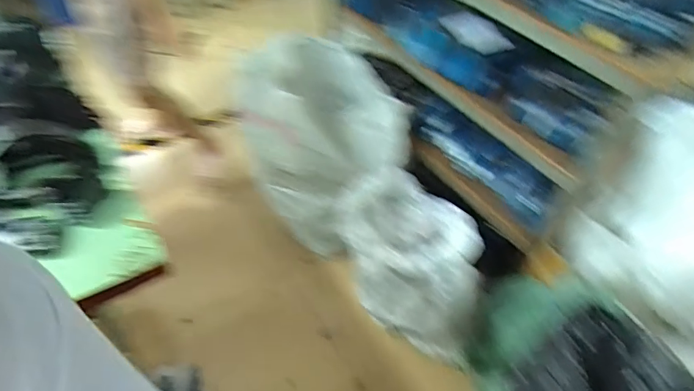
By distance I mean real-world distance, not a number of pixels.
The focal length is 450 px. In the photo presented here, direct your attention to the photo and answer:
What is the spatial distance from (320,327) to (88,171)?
926mm

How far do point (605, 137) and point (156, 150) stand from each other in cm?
160.2

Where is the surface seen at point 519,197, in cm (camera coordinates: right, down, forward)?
(52.3, 0.6, 136.1)

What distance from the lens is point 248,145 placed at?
164.7 cm

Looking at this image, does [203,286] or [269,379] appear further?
[203,286]

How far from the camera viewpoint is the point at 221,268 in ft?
5.31

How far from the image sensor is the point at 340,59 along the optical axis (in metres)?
1.53

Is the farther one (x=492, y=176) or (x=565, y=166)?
(x=492, y=176)

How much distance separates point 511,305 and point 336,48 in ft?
3.19

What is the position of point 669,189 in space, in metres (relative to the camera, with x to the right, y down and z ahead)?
(0.822, -0.015, 1.146)

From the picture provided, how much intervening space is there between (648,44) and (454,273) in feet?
2.06

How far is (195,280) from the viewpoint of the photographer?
1.58 meters

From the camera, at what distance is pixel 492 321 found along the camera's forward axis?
132.4 cm

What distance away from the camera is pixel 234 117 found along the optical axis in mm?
1916

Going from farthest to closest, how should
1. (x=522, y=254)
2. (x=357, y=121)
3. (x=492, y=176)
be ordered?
1. (x=357, y=121)
2. (x=492, y=176)
3. (x=522, y=254)

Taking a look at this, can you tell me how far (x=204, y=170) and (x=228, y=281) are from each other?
1.570 feet

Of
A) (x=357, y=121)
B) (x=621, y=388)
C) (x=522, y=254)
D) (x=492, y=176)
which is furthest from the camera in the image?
(x=357, y=121)

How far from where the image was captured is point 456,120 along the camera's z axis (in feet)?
4.72

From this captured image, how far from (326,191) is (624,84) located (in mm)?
914

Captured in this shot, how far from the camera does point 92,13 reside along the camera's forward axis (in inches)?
49.21

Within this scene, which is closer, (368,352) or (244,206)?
(368,352)

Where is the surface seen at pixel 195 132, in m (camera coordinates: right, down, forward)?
(-0.611, -0.253, 1.813)

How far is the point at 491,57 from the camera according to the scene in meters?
1.22
